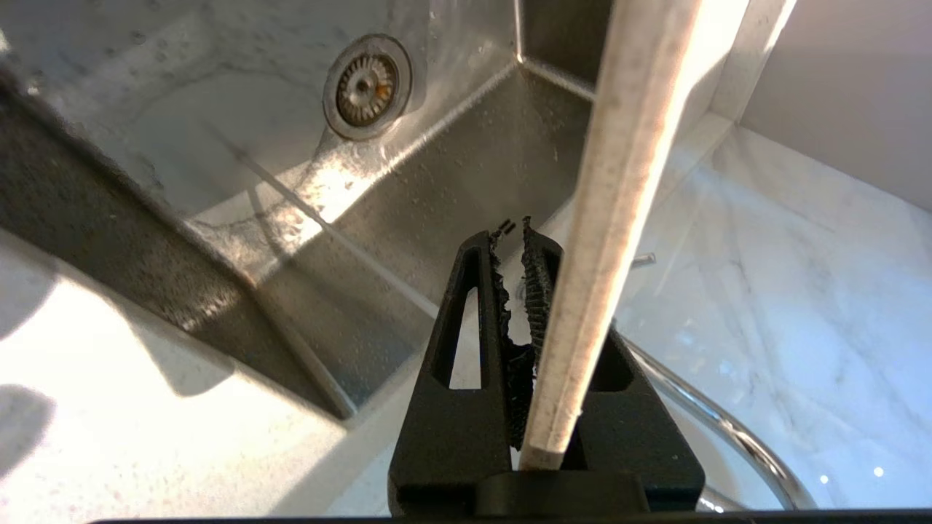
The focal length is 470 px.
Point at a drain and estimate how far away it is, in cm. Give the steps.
Pixel: (367, 88)
Edge pixels: (350, 138), (385, 35)
Size in pixels = √((385 − 350)² + (138 − 35)²) = 109 px
True size ≈ 11.6 cm
Distance from the camera = focal length × true size / size in pixels = 470 × 11.6 / 109 = 50.0 cm
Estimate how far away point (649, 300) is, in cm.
58.1
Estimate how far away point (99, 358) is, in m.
0.21
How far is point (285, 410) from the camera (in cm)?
34.3
